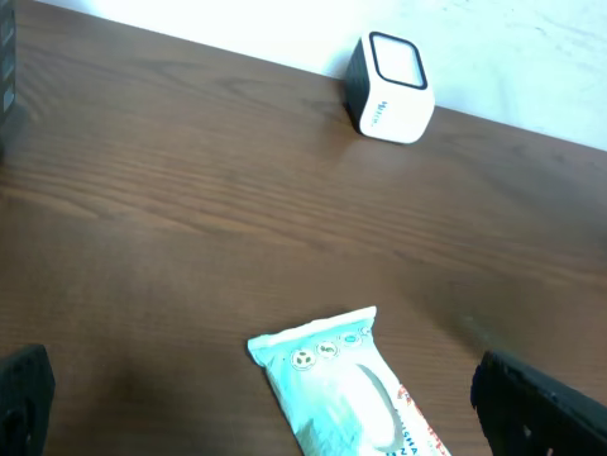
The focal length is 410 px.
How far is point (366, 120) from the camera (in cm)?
47.5
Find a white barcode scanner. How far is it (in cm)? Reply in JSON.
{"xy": [390, 94], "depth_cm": 45.6}
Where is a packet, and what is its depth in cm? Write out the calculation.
Position in the image: (353, 413)
Opposite edges: (291, 427), (393, 375)
Size in the image = sqrt((393 - 291)^2 + (427 - 375)^2) = 114 px
True size: about 6.2 cm
Depth = focal length * true size / size in the image = 410 * 6.2 / 114 = 22.3 cm
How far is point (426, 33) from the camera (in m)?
0.560
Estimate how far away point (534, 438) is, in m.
0.071
